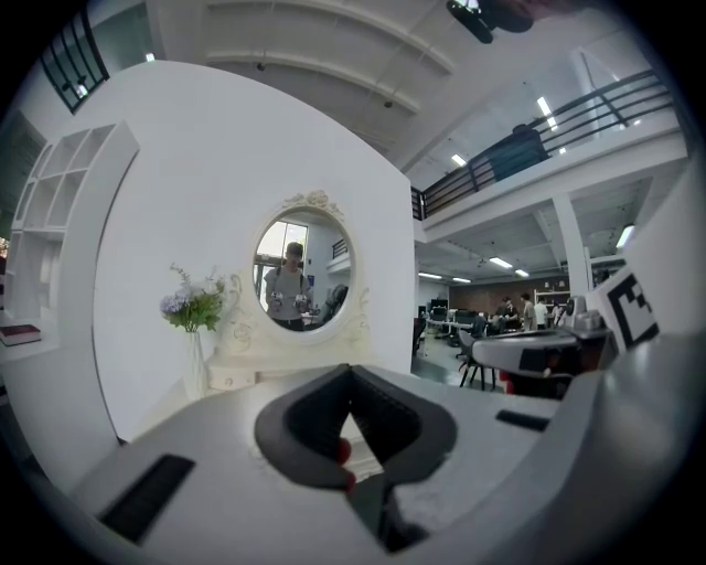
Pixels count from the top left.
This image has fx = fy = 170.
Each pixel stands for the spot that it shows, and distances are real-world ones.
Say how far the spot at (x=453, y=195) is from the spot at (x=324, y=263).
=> about 305.8 centimeters
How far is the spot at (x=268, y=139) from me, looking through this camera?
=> about 63.6 centimeters
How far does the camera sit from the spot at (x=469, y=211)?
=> about 218.0 centimeters
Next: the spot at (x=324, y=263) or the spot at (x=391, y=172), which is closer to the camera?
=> the spot at (x=324, y=263)
